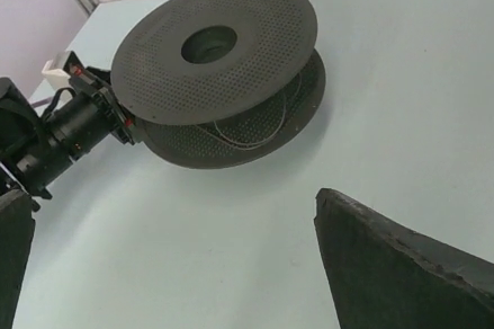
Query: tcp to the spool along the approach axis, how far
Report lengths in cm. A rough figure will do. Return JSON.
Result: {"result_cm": 23}
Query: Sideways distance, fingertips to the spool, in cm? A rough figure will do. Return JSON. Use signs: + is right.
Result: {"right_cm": 4}
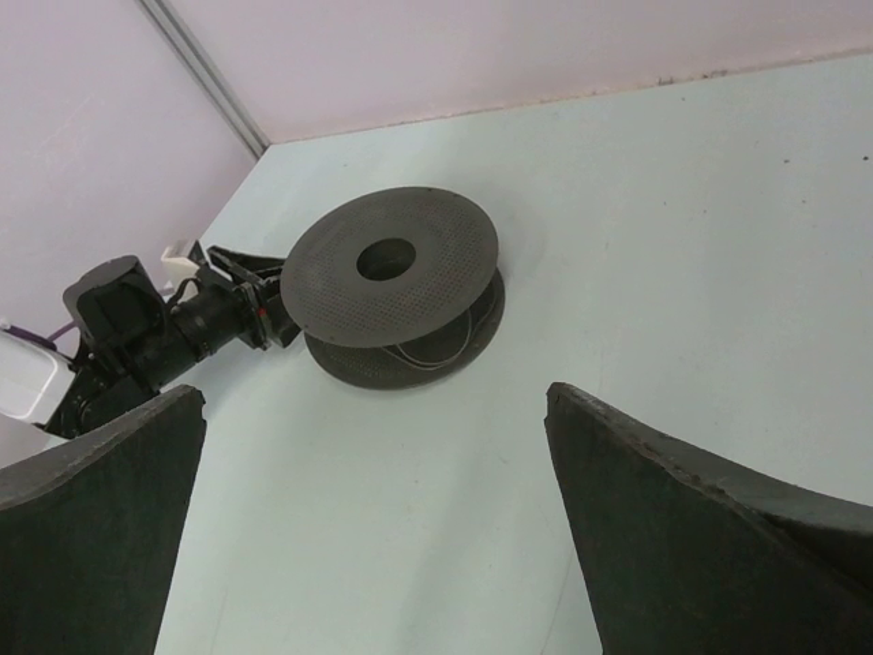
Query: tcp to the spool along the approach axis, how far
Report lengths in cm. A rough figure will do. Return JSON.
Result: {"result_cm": 28}
